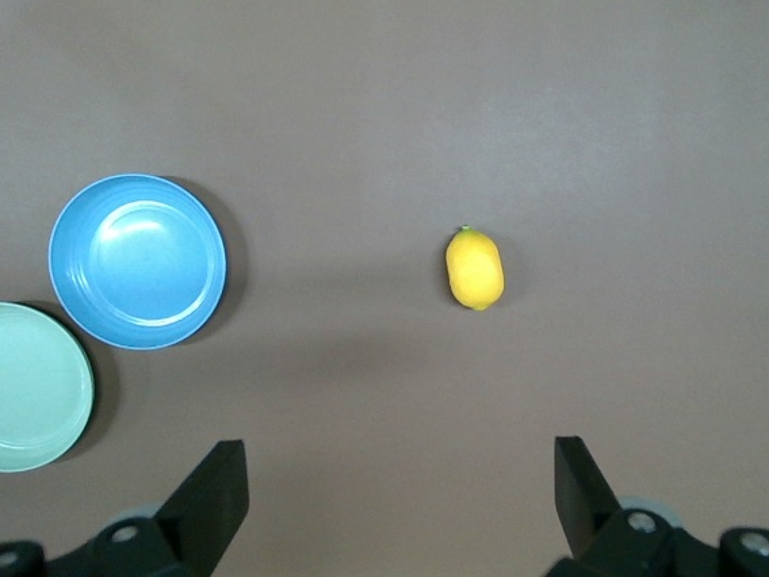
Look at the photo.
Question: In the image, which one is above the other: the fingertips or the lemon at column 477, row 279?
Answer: the lemon at column 477, row 279

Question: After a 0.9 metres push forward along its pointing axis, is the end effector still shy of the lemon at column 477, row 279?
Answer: nope

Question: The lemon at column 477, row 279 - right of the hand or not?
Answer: yep

